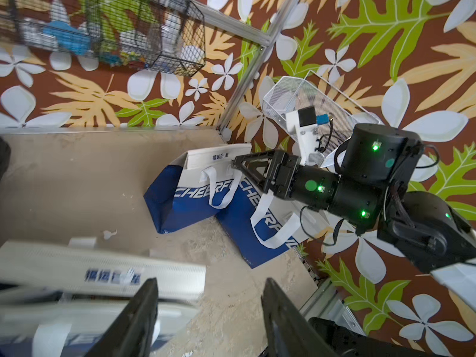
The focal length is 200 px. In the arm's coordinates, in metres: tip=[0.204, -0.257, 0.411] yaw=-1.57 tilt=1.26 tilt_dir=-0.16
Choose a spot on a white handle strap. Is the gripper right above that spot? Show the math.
White handle strap: at (275, 242)
Spot straight below the gripper: (111, 352)
Offset right in the image: about 0.285 m
Offset up in the image: about 0.187 m
Image right, in the arm's axes = (cos(yaw), sin(yaw)) = (cos(-1.57), sin(-1.57)) = (0.001, -1.000)
Image up, in the arm's axes = (-sin(yaw), cos(yaw)) = (1.000, 0.001)
Move = offset right * image right + offset up * image up = 0.285 * (0.001, -1.000) + 0.187 * (1.000, 0.001) = (0.187, -0.285) m
Target = tip + move = (0.204, -0.257) + (0.187, -0.285) = (0.391, -0.542) m
Length of the move = sqrt(0.187^2 + (-0.285)^2) = 0.341 m
Lined up (within 0.02 m)? 0.341 >= 0.02, so no
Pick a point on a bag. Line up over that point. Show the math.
Bag: at (191, 190)
Spot straight below the gripper: (111, 352)
Offset right in the image: about 0.065 m
Offset up in the image: about 0.251 m
Image right, in the arm's axes = (cos(yaw), sin(yaw)) = (cos(-1.57), sin(-1.57)) = (0.001, -1.000)
Image up, in the arm's axes = (-sin(yaw), cos(yaw)) = (1.000, 0.001)
Move = offset right * image right + offset up * image up = 0.065 * (0.001, -1.000) + 0.251 * (1.000, 0.001) = (0.251, -0.065) m
Target = tip + move = (0.204, -0.257) + (0.251, -0.065) = (0.455, -0.322) m
Length of the move = sqrt(0.251^2 + (-0.065)^2) = 0.259 m
Lined up before moving (within 0.02 m)? 0.259 >= 0.02, so no
